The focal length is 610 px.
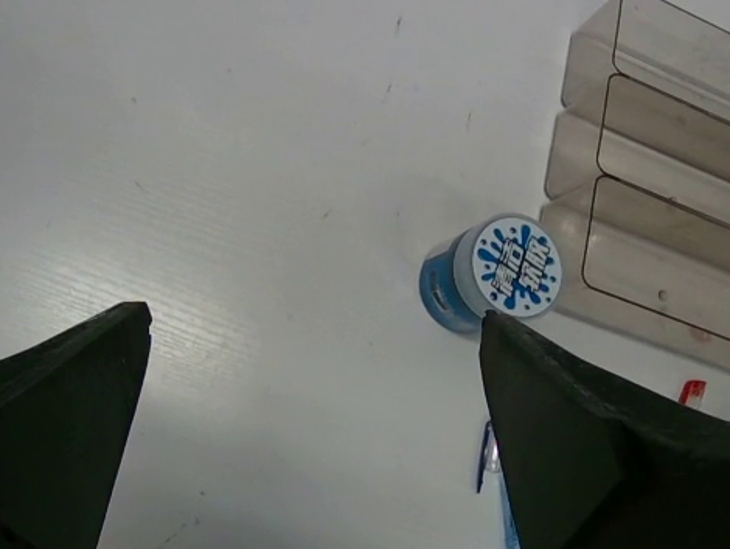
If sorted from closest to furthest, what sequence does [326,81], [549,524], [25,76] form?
[549,524] → [25,76] → [326,81]

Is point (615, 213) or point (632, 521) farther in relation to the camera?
point (615, 213)

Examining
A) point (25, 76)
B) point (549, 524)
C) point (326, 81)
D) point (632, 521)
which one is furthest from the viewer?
point (326, 81)

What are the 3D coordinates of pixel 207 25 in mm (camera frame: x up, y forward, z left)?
(165, 393, 105)

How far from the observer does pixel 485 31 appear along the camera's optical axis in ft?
1.52

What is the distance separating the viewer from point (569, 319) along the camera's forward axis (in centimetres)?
44.1

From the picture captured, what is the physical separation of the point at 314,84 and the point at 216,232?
0.12 meters

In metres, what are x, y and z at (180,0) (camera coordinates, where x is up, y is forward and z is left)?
(0.181, 0.391, 0.122)

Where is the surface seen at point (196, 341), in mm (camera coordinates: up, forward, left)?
(-39, 356, 99)

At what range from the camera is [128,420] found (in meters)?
0.14

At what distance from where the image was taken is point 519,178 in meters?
0.45

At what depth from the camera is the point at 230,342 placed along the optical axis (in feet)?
1.19

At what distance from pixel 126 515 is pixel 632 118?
0.44 metres

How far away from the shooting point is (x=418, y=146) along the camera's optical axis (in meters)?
0.43

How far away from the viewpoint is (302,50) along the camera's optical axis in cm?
41.2

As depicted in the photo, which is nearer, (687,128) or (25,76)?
(25,76)

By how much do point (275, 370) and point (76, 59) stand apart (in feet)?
0.75

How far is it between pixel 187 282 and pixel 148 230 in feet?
0.13

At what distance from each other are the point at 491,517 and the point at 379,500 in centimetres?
7.6

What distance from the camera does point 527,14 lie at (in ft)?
1.57

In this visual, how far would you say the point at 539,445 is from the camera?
0.11 meters

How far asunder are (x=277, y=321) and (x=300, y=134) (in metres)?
0.12
